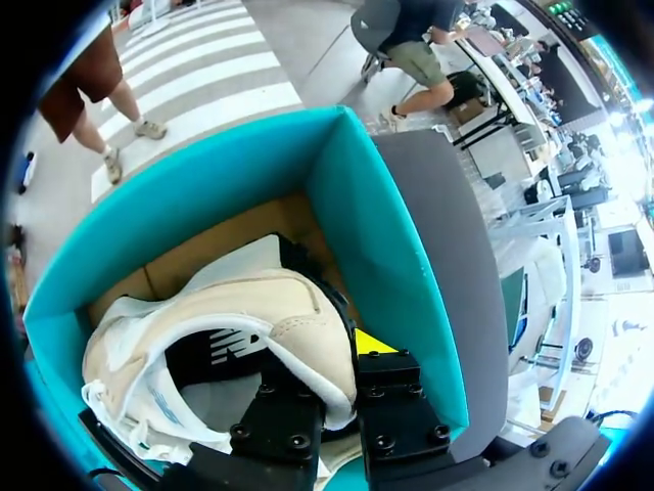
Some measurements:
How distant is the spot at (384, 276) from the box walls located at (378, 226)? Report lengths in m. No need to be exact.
0.04 m.
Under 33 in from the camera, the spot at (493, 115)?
No.
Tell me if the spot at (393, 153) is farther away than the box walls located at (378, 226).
Yes.
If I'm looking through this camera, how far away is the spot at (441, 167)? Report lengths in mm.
333 mm.
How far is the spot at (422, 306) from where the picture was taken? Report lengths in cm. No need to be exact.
13 cm.
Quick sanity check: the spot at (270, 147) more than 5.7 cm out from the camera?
Yes.
